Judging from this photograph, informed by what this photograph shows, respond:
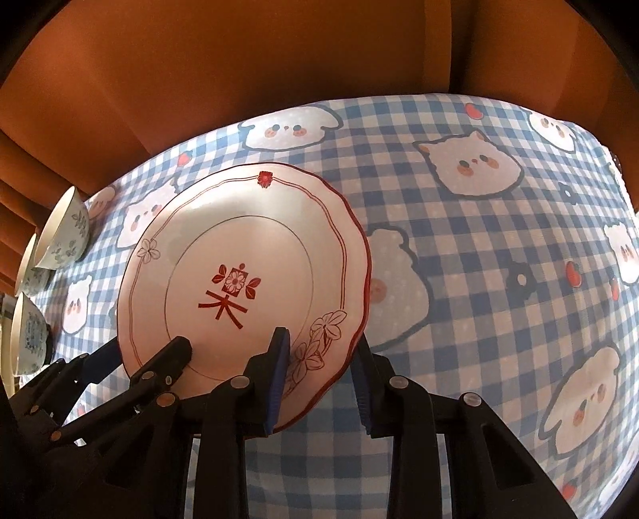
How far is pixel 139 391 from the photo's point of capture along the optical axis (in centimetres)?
7.8

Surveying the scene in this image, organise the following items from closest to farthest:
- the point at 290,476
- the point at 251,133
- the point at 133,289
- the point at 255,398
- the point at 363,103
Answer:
the point at 255,398 < the point at 290,476 < the point at 133,289 < the point at 363,103 < the point at 251,133

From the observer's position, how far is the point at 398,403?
0.07m

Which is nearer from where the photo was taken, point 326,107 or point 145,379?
point 145,379

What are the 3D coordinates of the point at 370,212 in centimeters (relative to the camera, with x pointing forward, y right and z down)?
(16.9, 3.7, -4.4)

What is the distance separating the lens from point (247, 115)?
24.5 cm

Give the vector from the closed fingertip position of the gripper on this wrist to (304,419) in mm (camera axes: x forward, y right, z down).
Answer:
(-6, -9, 47)

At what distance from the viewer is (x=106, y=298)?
0.624 feet

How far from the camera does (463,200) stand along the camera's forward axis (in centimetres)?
16.0

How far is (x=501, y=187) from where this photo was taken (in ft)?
0.52

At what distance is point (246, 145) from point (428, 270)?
215mm

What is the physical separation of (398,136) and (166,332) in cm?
25.2

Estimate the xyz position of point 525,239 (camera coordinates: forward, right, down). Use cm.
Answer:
(13.7, 15.9, -2.6)

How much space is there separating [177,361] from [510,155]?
1.065 feet

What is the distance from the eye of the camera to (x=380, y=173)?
182 millimetres

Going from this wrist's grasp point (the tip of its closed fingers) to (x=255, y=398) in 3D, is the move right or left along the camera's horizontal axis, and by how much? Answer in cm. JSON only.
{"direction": "left", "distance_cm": 2.1}

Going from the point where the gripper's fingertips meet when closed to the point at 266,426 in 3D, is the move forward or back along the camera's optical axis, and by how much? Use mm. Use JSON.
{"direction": "back", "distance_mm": 68}

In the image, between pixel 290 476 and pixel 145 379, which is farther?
pixel 290 476

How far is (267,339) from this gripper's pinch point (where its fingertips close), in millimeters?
30

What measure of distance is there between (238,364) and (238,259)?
0.07 metres

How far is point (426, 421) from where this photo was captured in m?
0.06

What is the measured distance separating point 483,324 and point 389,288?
2.59 inches

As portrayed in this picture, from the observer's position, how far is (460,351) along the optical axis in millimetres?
122

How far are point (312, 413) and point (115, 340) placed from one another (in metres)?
0.14

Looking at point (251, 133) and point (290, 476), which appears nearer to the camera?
point (290, 476)

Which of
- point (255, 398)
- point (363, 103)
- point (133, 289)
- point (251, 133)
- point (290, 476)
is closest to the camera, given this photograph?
point (255, 398)

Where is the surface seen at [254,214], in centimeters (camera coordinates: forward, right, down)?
(16.1, -4.3, -4.1)
